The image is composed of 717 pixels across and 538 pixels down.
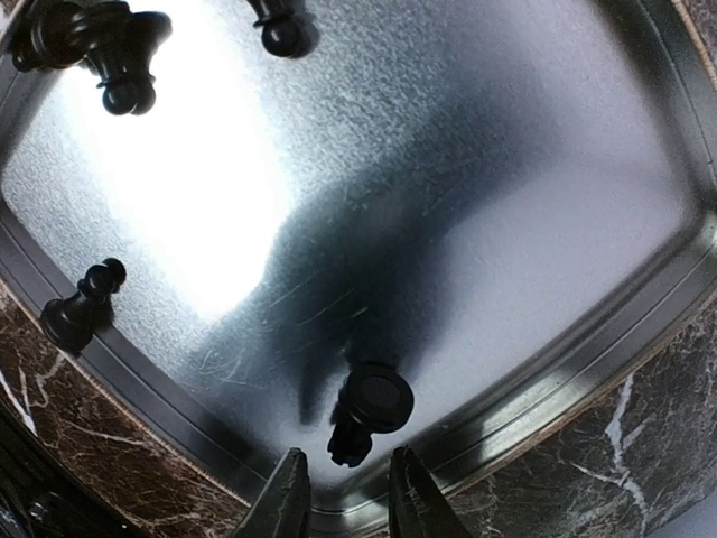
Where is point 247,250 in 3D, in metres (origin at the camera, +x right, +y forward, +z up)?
(-0.023, 0.086, 0.004)

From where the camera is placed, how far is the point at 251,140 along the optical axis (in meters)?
0.08

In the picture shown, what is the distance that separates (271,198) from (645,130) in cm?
9.3

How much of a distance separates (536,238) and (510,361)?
3.5cm

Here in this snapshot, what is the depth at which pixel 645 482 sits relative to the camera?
0.13 m

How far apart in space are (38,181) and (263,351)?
0.257 ft

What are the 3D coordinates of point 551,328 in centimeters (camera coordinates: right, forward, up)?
(5.5, 9.3, -1.6)

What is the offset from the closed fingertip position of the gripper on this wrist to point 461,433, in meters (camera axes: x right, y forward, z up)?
(0.033, 0.010, 0.004)

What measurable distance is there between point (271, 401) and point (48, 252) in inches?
3.07

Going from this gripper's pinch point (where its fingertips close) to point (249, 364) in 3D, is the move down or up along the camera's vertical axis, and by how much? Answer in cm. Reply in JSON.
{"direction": "up", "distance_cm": 2.7}

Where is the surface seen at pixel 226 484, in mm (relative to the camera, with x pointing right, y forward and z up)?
(-35, 96, -62)

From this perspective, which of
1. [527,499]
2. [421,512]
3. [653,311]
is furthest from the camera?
[527,499]

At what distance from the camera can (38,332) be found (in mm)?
98

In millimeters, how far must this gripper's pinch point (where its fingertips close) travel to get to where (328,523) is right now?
41

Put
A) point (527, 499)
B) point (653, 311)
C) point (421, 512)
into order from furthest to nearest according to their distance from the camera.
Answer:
point (527, 499), point (653, 311), point (421, 512)

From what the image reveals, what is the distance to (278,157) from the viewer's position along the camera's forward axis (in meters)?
0.08

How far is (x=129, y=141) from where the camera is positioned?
0.08 metres

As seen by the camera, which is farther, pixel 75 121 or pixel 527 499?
pixel 527 499

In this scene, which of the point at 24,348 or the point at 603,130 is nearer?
the point at 603,130

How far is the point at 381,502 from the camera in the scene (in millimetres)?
109

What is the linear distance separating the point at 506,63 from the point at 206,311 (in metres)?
0.09

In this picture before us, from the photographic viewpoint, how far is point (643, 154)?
0.242 feet

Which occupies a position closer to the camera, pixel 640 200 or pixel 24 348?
pixel 640 200

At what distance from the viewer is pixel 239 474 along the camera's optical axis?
10.4cm

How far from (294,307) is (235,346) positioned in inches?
0.80

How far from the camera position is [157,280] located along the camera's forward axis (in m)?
0.09

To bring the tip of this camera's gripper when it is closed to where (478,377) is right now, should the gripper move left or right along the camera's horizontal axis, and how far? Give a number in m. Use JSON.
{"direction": "right", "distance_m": 0.036}
